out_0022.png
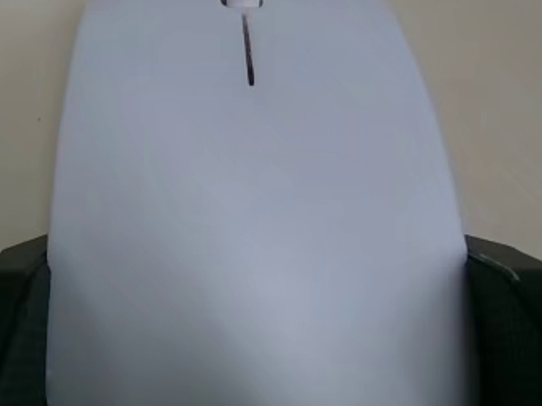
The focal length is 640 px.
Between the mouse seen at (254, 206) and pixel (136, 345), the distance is 0.023m.
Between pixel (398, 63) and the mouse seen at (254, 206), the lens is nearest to the mouse seen at (254, 206).
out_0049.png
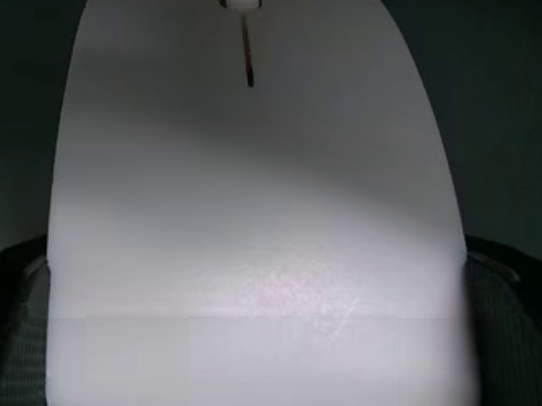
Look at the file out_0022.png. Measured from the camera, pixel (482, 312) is 0.085m away.
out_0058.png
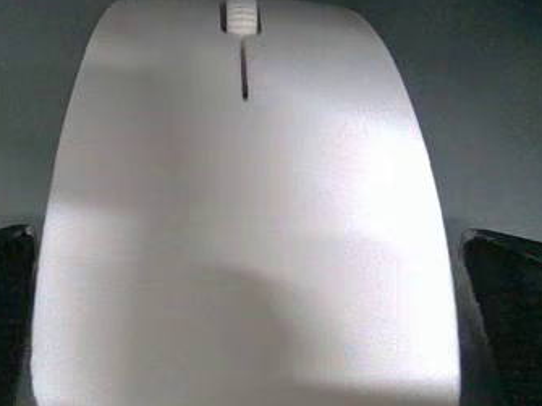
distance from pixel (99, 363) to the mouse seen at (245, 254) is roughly 0.024m
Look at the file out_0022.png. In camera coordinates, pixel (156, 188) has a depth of 0.084m.
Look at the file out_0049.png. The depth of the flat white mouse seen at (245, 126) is 0.091m.
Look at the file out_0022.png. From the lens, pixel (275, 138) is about 0.091m away.
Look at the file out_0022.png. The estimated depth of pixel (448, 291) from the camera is 0.086m.
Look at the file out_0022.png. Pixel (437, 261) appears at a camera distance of 0.087m.
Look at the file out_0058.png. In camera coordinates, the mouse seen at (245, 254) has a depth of 0.086m.
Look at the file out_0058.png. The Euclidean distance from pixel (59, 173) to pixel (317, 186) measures 0.038m.
